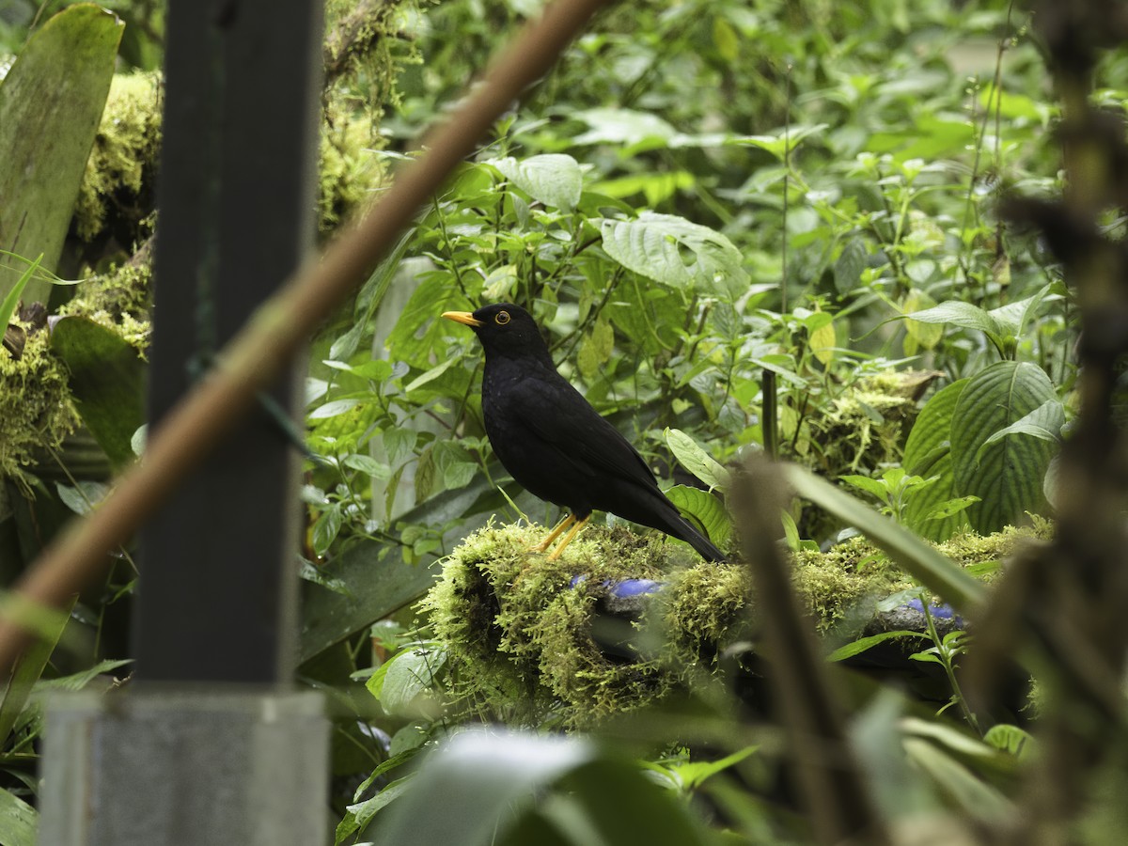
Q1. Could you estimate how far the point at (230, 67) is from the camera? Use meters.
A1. 0.732 meters

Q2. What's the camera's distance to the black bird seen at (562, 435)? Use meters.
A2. 1.422 meters

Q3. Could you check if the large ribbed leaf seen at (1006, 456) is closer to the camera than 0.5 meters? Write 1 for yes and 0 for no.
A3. 0

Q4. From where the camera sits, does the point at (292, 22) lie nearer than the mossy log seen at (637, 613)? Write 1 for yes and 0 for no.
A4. 1

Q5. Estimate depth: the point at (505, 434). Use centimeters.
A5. 143.2 centimeters

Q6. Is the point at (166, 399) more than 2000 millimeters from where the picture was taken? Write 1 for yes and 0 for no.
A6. 0

